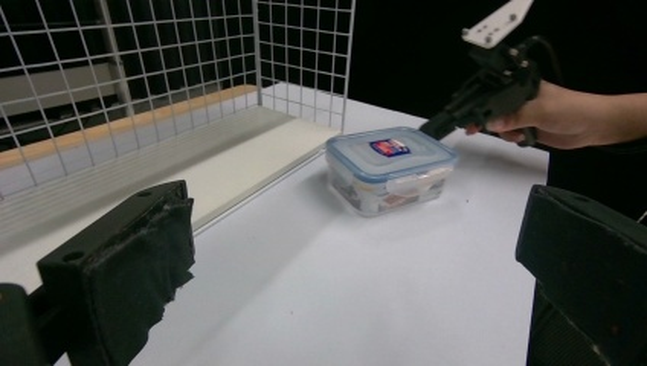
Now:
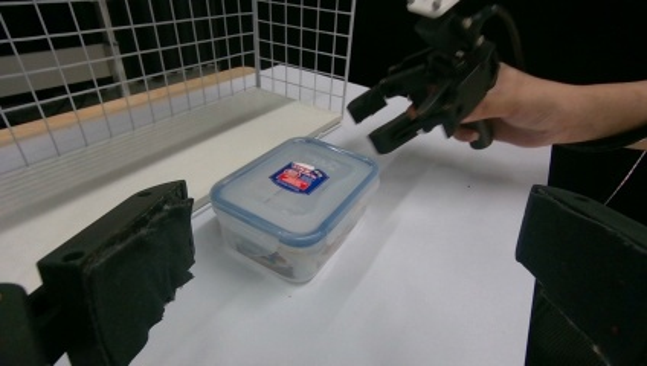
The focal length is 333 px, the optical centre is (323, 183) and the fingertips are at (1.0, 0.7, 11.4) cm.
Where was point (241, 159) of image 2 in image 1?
[243, 177]
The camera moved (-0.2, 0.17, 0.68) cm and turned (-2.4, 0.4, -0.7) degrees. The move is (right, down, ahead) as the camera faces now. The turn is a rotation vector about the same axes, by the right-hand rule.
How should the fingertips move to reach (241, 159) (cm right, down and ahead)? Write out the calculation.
Match in image 1: (243, 177)
Lens distortion: small
With the camera's turn undone = (243, 177) rotated by (2.4, -0.4, 0.7) degrees = (241, 162)
Shift in y = 162 - 159 = 3 px, too small to triangulate
Depth ~ 34.3 cm
Right of the camera = (x - centre x) * depth / focal length = (241 - 323) * 34.3 / 333 = -8.4 cm
Down from the camera = (y - centre y) * depth / focal length = (159 - 183) * 34.3 / 333 = -2.5 cm
From the fingertips = (right, down, depth) - fingertips = (-8.4, -2.5, 34.3) - (1.0, 0.7, 11.4) = (-9.4, -3.2, 22.9) cm
If I closed now, would that point be between the fingertips? no
